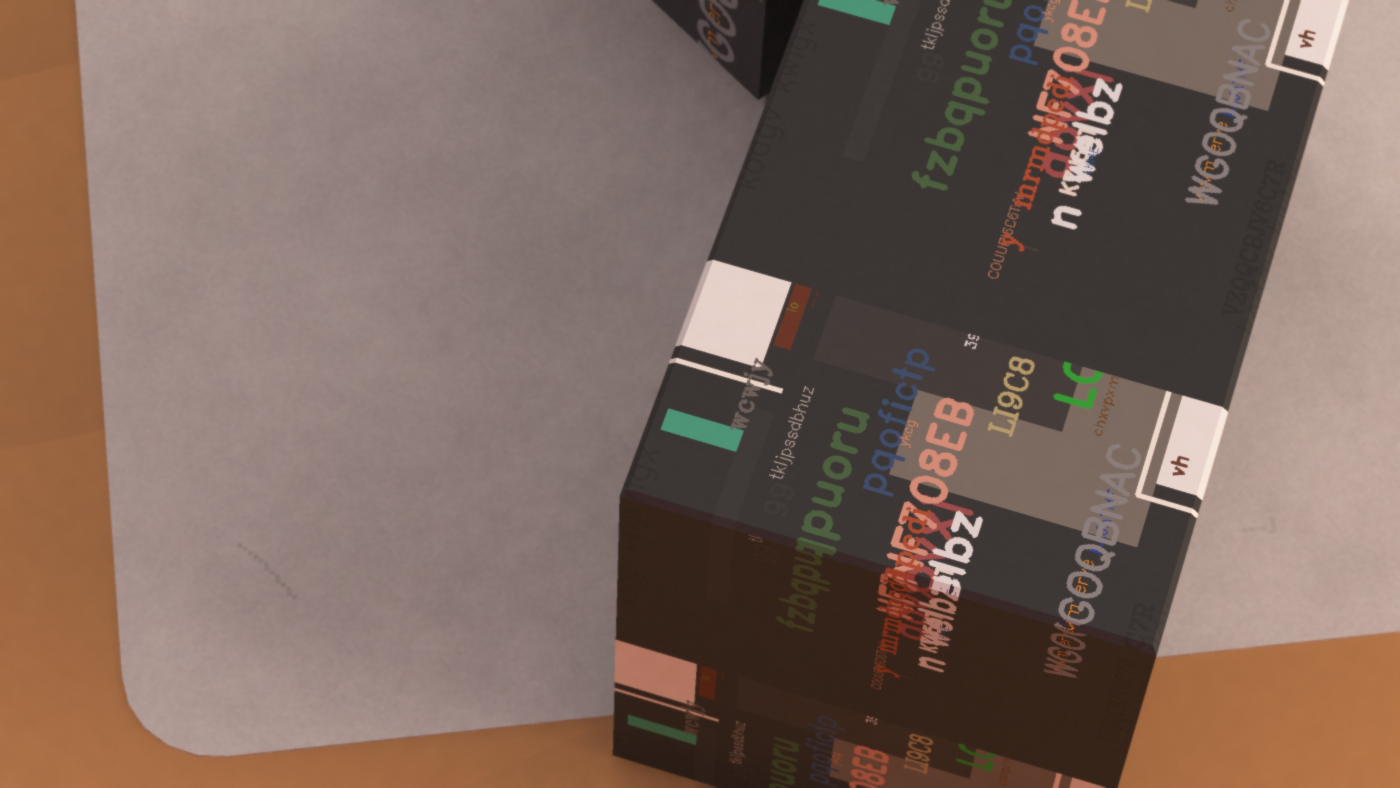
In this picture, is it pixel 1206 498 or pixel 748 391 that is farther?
pixel 1206 498

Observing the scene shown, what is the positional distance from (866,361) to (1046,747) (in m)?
0.054

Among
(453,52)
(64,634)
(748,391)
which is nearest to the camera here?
(748,391)

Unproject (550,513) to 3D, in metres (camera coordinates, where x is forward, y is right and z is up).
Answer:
(0.566, -0.021, -0.016)

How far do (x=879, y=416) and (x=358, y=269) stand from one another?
0.395 feet

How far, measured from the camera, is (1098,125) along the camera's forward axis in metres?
0.509

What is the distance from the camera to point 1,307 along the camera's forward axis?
580 millimetres

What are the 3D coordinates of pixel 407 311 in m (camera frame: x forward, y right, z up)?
(0.581, -0.041, 0.012)

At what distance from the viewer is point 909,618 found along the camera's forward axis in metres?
0.486

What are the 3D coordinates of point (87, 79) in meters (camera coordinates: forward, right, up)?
(0.598, -0.089, 0.046)

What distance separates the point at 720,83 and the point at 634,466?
0.424 feet

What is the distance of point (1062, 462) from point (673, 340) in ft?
0.349

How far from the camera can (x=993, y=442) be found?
48.7cm

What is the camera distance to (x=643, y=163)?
23.39 inches

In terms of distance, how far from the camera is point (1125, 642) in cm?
47.5

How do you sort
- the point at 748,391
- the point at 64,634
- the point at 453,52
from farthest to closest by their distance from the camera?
the point at 453,52
the point at 64,634
the point at 748,391

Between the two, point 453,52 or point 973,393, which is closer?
point 973,393

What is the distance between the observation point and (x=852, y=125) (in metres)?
0.508

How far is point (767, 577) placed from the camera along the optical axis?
48.9 cm

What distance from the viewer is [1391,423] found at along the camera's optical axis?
0.577 metres

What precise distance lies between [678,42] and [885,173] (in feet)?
0.348

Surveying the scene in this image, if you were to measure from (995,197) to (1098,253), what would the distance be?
0.048ft
